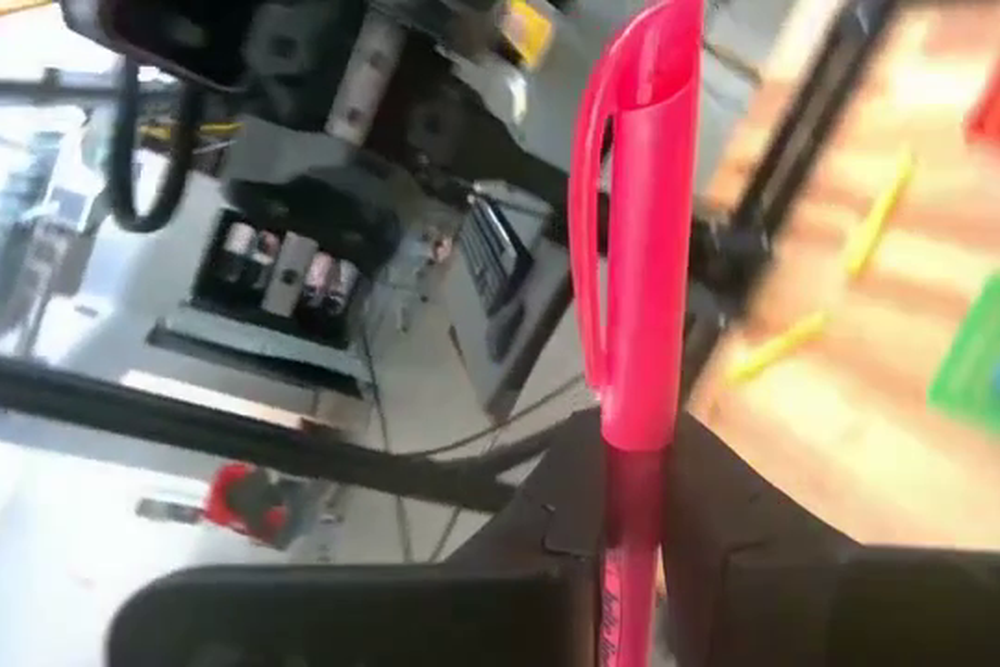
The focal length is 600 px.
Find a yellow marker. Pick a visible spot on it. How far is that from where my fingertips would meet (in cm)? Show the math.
Where the fingertips would meet: pixel (622, 440), depth ≈ 10.9 cm
Yellow marker: pixel (752, 360), depth ≈ 69.8 cm
Ahead = object depth - fingertip depth = 69.8 - 10.9 = 58.9 cm
Right of the fingertips ≈ 21.0 cm
Down from the fingertips ≈ 0.8 cm
Distance = √(ahead² + right² + down²) = √(58.9² + 21.0² + 0.8²) = 62.5 cm
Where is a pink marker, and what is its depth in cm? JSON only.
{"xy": [641, 86], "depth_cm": 7.4}
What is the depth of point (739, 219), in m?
0.785
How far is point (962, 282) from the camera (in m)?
0.528
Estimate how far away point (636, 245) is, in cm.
7.9
